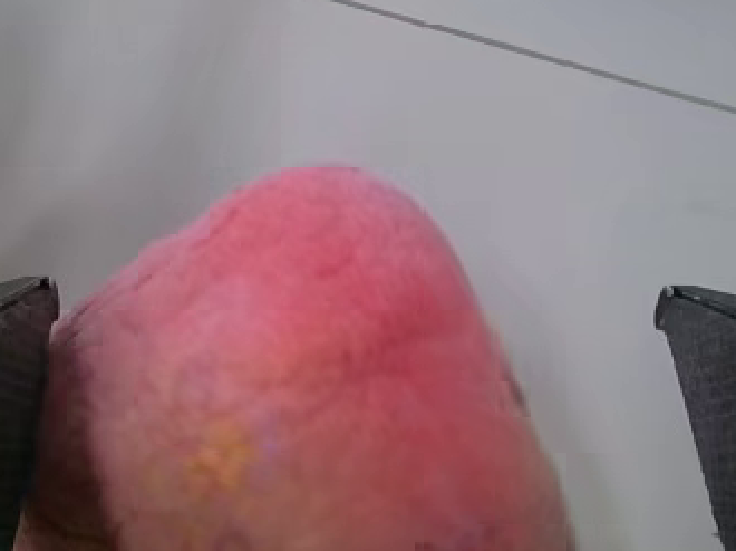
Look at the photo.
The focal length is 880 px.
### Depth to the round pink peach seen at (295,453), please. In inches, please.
2.9 in.

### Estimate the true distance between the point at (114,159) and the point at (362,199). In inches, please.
3.9 in.

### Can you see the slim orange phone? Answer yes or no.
No.

